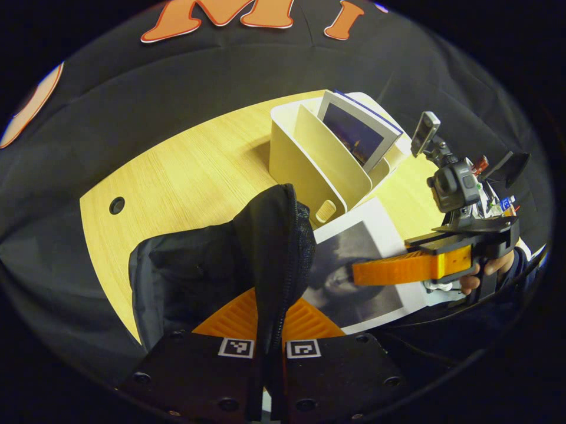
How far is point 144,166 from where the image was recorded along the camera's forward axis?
39.7cm

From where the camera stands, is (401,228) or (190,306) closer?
(190,306)

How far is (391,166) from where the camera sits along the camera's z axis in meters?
0.406

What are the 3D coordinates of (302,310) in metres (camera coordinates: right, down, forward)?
(0.014, 0.070, 0.103)

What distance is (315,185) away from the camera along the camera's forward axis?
319 mm

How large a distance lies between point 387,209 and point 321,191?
0.270 m

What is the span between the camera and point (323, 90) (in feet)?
2.112

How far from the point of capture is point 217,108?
466mm

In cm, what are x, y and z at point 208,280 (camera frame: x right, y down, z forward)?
(-12.5, 13.2, 28.4)

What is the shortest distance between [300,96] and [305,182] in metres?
0.540

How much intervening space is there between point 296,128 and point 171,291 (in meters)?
0.451

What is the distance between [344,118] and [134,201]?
51.9cm

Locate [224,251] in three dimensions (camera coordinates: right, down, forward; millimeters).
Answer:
(-100, 77, 308)

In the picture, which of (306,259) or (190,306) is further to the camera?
(190,306)

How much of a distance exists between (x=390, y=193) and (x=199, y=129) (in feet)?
1.979

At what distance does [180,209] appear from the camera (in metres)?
0.370

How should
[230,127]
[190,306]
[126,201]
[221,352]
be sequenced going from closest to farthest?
1. [221,352]
2. [190,306]
3. [126,201]
4. [230,127]

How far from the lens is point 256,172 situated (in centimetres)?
44.0

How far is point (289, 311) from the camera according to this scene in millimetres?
101

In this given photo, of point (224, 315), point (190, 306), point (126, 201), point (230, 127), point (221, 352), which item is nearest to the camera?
point (221, 352)

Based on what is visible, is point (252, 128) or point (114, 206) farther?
point (252, 128)

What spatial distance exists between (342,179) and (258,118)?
358mm

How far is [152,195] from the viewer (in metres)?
0.372
